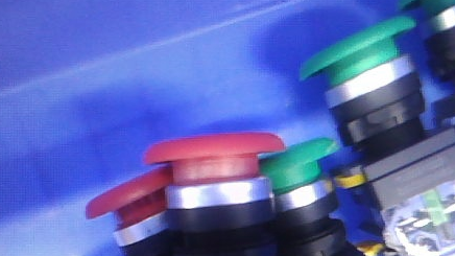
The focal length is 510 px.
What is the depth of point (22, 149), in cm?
17.6
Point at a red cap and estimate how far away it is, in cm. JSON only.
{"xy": [220, 157], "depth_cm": 12.7}
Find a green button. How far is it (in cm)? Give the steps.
Location: (372, 47)
Edges: (351, 35), (366, 69)
Size in the image = √((366 - 351)² + (69 - 35)²) = 37 px
True size ≈ 1.1 cm
Depth = focal length · true size / size in the image = 510 · 1.1 / 37 = 15.2 cm
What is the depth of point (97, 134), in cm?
17.8
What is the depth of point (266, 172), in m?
0.15
